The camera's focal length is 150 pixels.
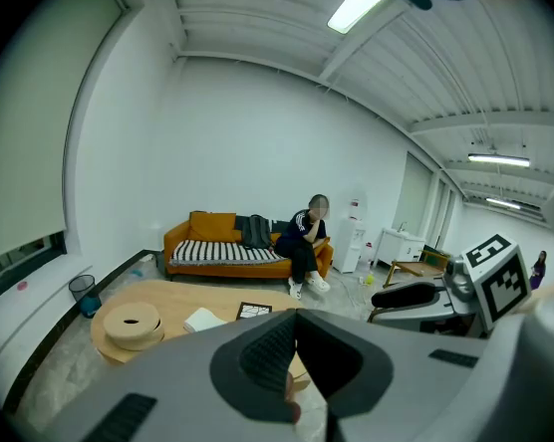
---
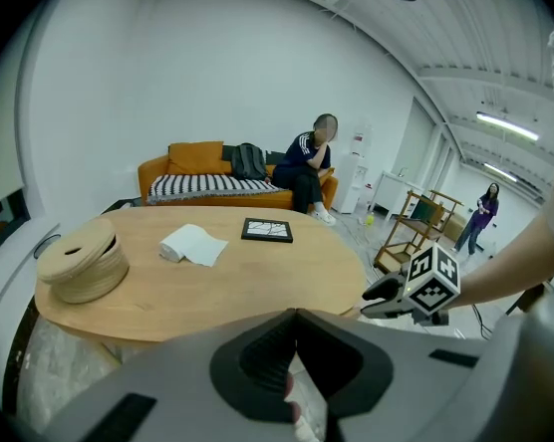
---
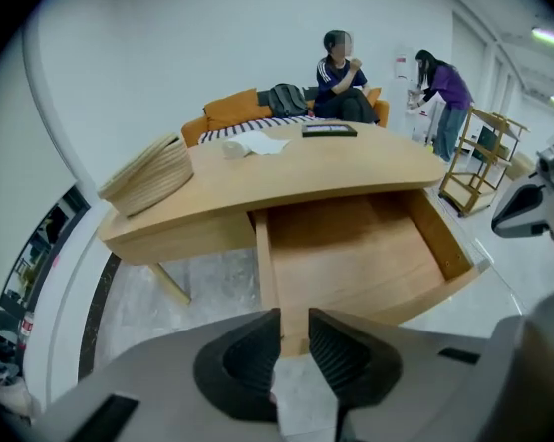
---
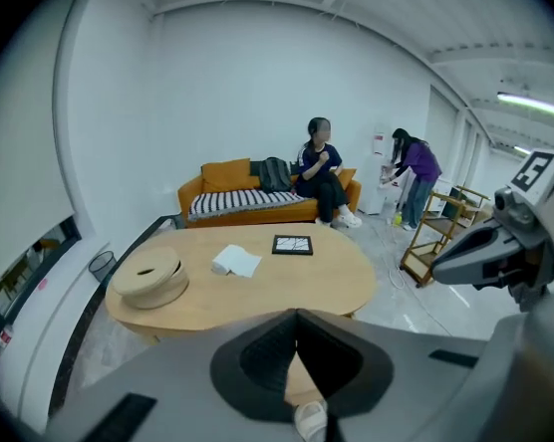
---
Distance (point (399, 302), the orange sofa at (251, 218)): 1.34 meters.
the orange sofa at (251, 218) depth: 1.34 meters.
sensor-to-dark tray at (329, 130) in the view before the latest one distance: 0.38 meters.
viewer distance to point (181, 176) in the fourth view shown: 1.66 meters.
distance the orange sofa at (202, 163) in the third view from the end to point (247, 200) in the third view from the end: 0.61 meters.
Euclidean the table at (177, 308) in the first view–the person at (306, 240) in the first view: 1.15 meters.
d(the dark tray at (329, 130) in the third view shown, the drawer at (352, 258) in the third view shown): 0.36 meters.
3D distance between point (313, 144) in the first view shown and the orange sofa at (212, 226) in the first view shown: 1.66 meters.
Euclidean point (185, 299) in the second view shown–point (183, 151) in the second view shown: 1.52 meters.
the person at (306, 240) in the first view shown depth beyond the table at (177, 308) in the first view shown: 0.86 meters.
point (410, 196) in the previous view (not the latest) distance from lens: 0.26 meters.
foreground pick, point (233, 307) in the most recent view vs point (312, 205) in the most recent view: Point (233, 307) in the most recent view.
